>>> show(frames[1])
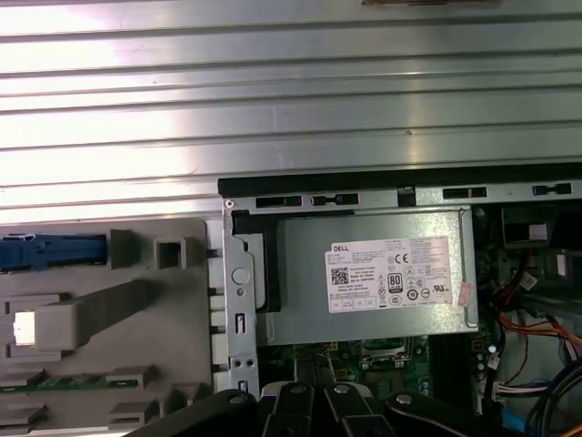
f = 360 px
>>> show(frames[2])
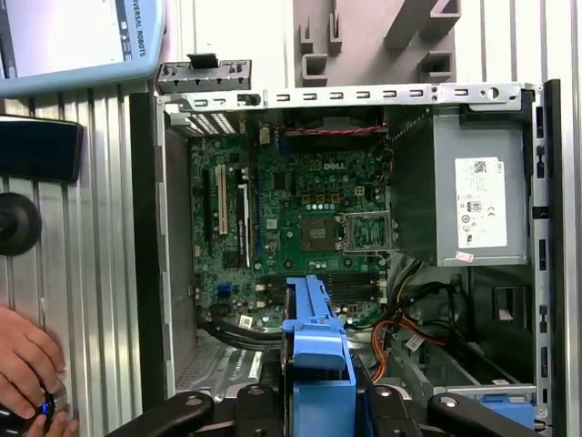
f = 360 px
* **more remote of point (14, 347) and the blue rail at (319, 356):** point (14, 347)
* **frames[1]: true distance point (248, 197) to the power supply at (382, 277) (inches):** 4
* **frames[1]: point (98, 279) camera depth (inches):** 14
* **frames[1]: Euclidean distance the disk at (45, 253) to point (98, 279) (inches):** 5
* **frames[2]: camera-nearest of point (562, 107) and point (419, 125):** point (419, 125)
